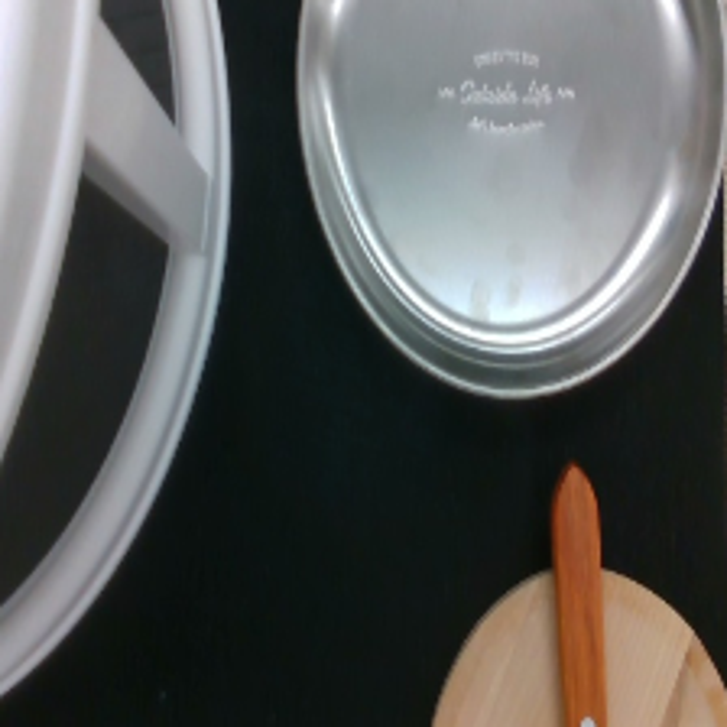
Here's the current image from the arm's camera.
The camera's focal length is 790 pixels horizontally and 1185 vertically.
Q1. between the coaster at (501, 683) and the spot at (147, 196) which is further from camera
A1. coaster at (501, 683)

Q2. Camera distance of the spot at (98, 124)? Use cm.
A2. 17.8

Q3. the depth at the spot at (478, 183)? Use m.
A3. 0.319

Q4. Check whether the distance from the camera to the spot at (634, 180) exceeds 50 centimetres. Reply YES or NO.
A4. NO

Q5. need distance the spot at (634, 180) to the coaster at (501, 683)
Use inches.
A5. 5.6

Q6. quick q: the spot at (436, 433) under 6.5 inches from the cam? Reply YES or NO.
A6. NO

